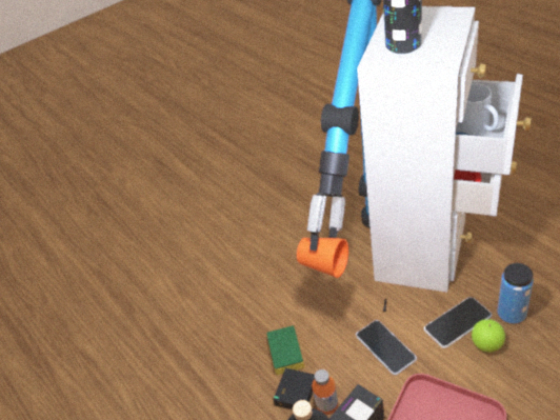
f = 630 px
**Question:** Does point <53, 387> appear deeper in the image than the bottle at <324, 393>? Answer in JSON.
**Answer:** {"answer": true}

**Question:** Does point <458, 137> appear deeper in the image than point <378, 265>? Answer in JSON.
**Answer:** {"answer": false}

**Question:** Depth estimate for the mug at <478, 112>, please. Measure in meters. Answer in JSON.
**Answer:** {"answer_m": 1.34}

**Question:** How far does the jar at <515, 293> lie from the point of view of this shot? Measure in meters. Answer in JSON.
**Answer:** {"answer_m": 1.38}

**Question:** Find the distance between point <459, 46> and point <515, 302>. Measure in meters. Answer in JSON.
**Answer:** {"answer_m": 0.59}

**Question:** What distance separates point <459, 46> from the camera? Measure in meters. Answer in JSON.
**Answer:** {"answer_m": 1.21}

